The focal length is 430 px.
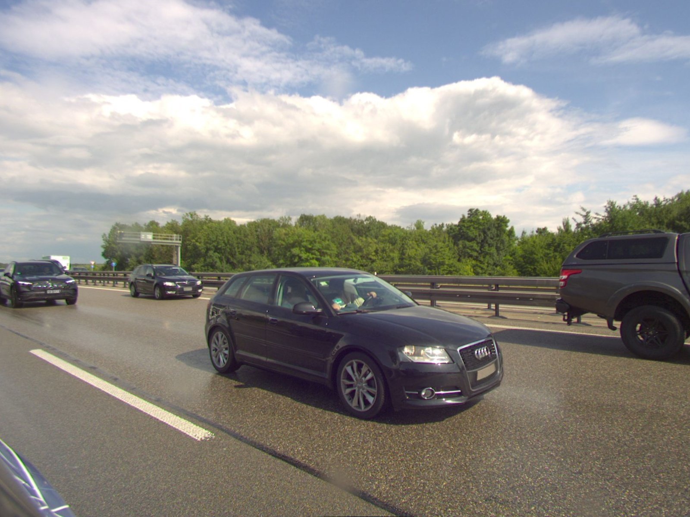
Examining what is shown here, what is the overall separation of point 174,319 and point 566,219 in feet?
193

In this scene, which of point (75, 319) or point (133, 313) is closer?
point (75, 319)

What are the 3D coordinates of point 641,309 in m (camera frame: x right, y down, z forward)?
(4.36, 0.73, 6.12)

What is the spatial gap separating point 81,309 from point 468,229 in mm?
55920

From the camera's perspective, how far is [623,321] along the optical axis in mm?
6353

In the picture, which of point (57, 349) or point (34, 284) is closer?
point (57, 349)

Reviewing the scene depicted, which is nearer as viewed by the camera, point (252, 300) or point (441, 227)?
point (252, 300)

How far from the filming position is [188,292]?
18703 millimetres

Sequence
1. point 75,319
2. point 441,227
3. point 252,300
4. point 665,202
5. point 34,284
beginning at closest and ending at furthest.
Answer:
point 252,300
point 75,319
point 34,284
point 665,202
point 441,227

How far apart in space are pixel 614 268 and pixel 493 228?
6133cm

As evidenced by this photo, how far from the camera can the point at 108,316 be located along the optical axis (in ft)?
42.7

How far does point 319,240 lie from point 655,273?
200 ft

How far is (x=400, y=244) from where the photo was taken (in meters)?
66.1

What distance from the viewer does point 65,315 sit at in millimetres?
13670

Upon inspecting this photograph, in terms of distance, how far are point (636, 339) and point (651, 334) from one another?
0.21 m

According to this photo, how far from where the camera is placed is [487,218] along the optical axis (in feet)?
218

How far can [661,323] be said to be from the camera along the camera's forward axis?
641 centimetres

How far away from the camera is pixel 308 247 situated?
211ft

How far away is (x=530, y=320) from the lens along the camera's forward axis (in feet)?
34.8

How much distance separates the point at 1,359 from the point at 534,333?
9.40 metres

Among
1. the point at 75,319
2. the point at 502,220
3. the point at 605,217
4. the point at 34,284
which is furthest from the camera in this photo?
the point at 502,220

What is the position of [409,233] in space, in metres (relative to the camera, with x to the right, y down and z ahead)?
(10.32, -3.95, 68.30)

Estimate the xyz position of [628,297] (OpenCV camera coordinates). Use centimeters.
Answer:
(443, 60, 651)
